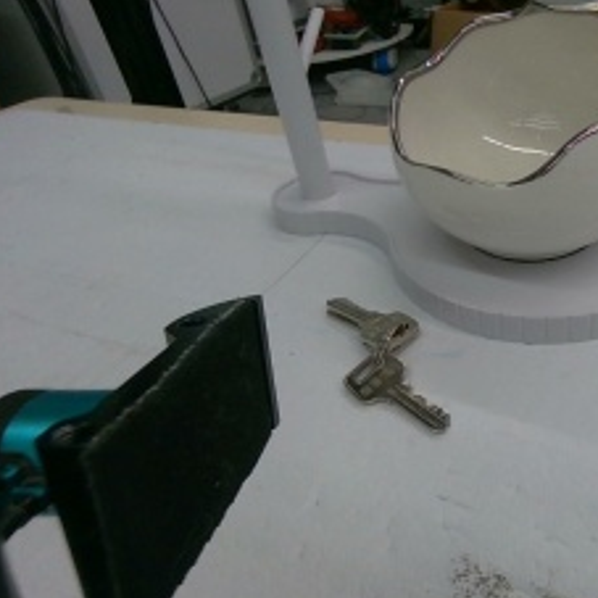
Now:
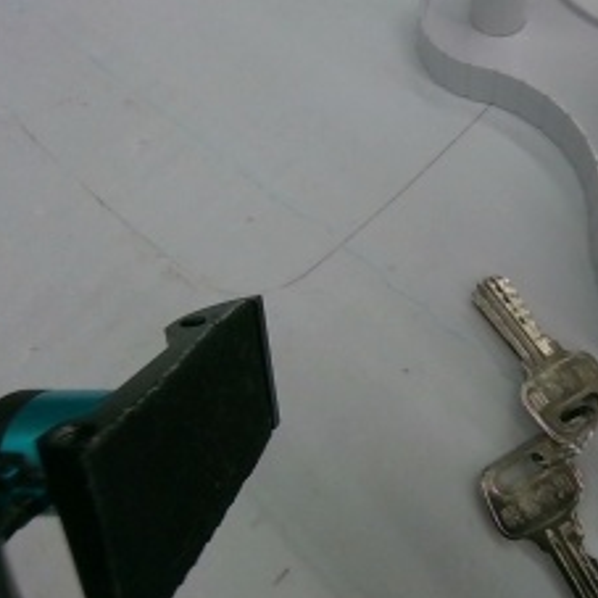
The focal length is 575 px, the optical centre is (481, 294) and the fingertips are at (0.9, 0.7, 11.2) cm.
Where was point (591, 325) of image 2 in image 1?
[400, 305]
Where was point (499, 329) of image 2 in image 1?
[344, 318]
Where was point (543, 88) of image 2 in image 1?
[350, 210]
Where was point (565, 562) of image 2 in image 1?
[401, 400]
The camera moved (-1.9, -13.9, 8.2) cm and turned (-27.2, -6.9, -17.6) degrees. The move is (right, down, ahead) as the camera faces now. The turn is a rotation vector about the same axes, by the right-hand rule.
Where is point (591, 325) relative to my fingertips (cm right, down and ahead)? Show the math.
Same point in image 1: (400, 305)
Lens distortion: small
With the camera's turn undone = (400, 305) rotated by (27.2, 6.9, 17.6) degrees = (511, 0)
Shift in y = 0 - 325 = -325 px
Pixels from centre = 0 - 294 = -294 px
Depth = (focal length * move down - pixels from centre * move ahead) / shift = (575 * (-13.9) - (-294) * 8.2) / (-325) = (-7992.5 - (-2410.8)) / (-325) = -5581.7 / (-325) = 17.2 cm
Right of the camera = (x - centre x) * depth / focal length = (591 - 481) * 17.2 / 575 = 3.3 cm
Down from the camera = (y - centre y) * depth / focal length = (325 - 294) * 17.2 / 575 = 0.9 cm
From the fingertips = (right, down, depth) - fingertips = (3.3, 0.9, 17.2) - (0.9, 0.7, 11.2) = (2.4, 0.2, 6.0) cm
Would the fingertips close on that exact spot? no
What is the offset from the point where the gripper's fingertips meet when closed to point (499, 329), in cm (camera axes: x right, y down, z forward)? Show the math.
Same point in image 1: (344, 318)
Lens distortion: small
With the camera's turn undone = (344, 318) rotated by (27.2, 6.9, 17.6) degrees = (448, -3)
Shift in y = -3 - 329 = -332 px
Pixels from centre = -3 - 294 = -297 px
Depth = (focal length * move down - pixels from centre * move ahead) / shift = (575 * (-13.9) - (-297) * 8.2) / (-332) = (-7992.5 - (-2435.4)) / (-332) = -5557.1 / (-332) = 16.7 cm
Right of the camera = (x - centre x) * depth / focal length = (499 - 481) * 16.7 / 575 = 0.5 cm
Down from the camera = (y - centre y) * depth / focal length = (329 - 294) * 16.7 / 575 = 1.0 cm
From the fingertips = (right, down, depth) - fingertips = (0.5, 1.0, 16.7) - (0.9, 0.7, 11.2) = (-0.4, 0.3, 5.5) cm
Would the fingertips close on that exact spot? no
